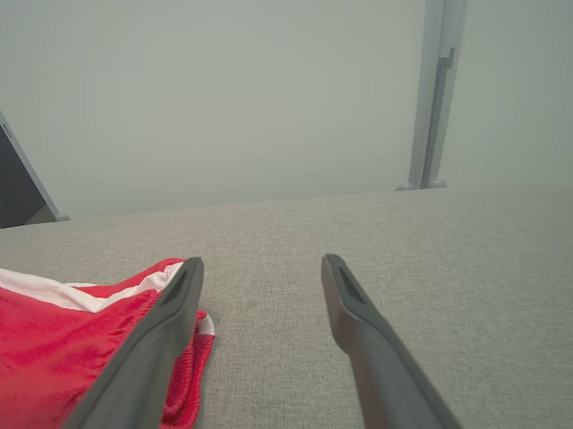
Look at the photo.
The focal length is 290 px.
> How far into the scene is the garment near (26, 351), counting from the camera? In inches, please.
7.9 in
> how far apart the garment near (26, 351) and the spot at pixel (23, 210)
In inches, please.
50.5 in
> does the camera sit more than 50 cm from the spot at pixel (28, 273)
No
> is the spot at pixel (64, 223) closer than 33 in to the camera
Yes
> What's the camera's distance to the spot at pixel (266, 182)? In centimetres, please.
68.8 cm
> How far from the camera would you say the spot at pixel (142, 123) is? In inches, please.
24.0 in
